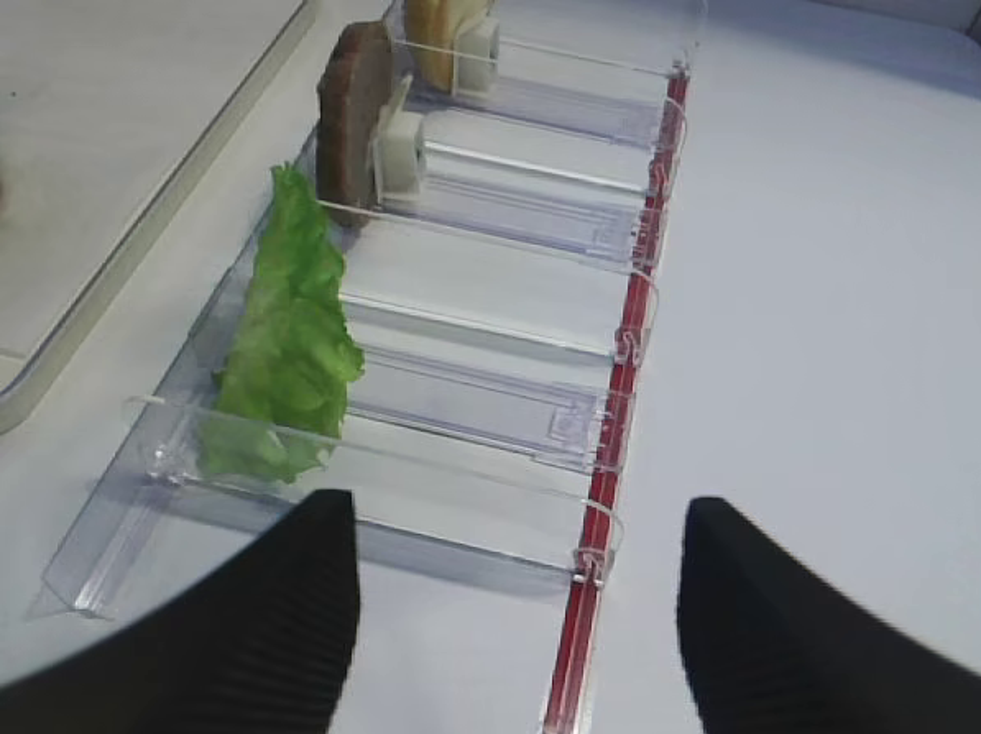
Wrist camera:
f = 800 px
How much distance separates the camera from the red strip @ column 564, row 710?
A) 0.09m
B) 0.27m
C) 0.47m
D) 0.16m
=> B
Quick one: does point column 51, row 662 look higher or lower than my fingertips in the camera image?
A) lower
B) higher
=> A
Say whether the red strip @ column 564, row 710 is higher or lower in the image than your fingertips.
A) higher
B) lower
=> B
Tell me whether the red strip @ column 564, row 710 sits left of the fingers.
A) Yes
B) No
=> B
